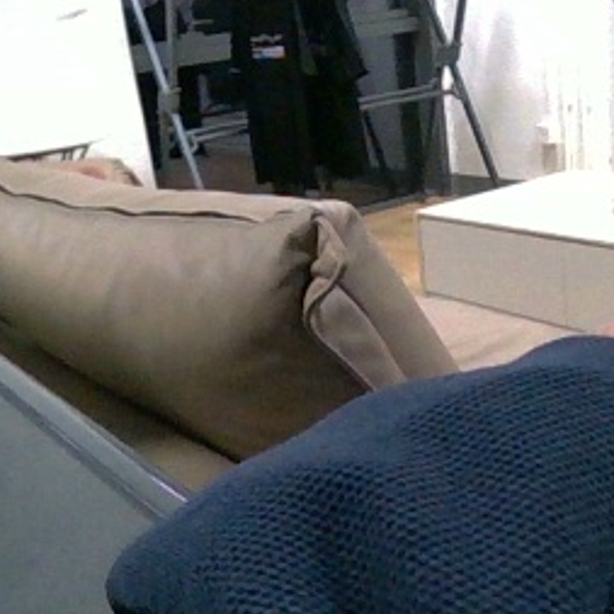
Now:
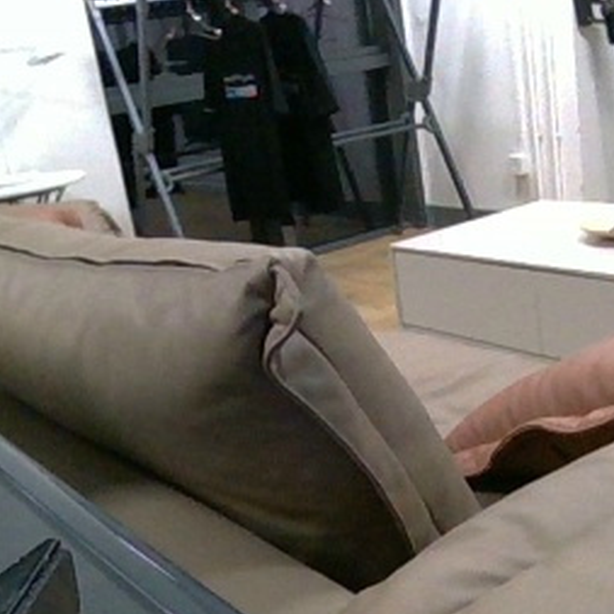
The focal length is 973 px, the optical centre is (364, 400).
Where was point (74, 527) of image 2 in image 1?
[113, 470]
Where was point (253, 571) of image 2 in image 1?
hidden
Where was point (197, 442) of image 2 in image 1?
[232, 398]
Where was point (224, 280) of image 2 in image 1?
[264, 231]
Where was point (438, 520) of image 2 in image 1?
hidden
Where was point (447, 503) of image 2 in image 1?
hidden
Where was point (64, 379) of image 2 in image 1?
[96, 331]
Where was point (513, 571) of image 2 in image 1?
hidden
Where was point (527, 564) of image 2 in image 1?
hidden
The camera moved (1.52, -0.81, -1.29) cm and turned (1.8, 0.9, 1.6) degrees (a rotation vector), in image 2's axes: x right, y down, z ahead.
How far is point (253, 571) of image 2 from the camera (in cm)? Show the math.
Match in image 1: hidden, so can't triangulate
Depth: about 64.5 cm
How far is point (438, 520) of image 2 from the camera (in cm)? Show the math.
Match in image 1: hidden, so can't triangulate
Depth: about 70.8 cm
